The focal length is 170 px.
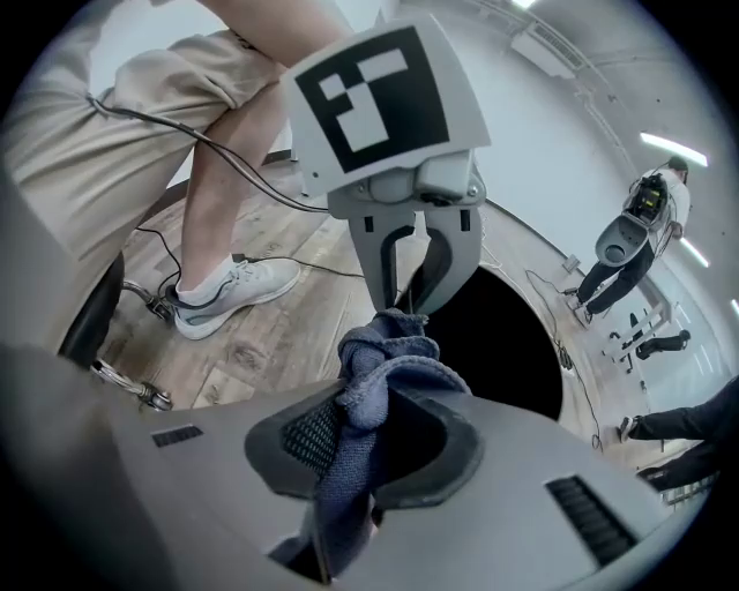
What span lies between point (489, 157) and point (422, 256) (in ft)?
9.779

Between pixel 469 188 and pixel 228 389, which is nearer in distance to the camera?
pixel 469 188

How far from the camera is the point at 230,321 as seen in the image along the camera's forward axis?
321 millimetres

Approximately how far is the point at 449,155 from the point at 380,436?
143 millimetres

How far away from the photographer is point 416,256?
0.671 metres

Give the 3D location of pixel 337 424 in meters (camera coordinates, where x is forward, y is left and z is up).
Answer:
(0.078, 0.016, -0.068)

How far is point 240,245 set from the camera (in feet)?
1.549

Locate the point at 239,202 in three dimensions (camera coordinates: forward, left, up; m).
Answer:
(0.239, 0.219, 0.155)

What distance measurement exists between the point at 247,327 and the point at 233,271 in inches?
4.95

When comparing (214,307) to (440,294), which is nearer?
(440,294)

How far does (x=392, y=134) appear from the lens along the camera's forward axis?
0.060m

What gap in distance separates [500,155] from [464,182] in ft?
11.539

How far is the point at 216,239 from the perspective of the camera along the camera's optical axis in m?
0.230

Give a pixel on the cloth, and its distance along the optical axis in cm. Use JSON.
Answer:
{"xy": [387, 353], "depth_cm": 10.6}

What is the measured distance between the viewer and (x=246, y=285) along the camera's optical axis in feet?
1.007

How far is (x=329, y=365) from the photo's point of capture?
329mm

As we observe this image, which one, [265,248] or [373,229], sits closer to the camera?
[373,229]

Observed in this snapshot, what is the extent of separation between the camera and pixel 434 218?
10.6cm
